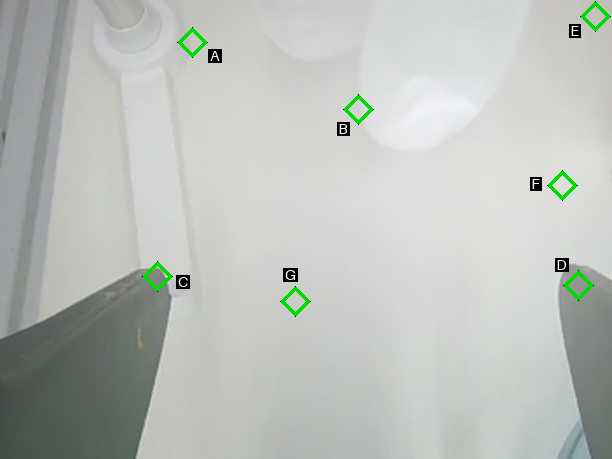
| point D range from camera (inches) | 5.2 |
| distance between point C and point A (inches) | 13.6 |
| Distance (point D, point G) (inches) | 11.2 |
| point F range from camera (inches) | 16.0 |
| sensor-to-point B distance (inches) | 17.0 |
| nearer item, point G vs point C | point C |
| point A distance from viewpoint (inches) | 17.9 |
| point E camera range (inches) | 16.8 |
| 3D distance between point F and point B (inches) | 5.5 |
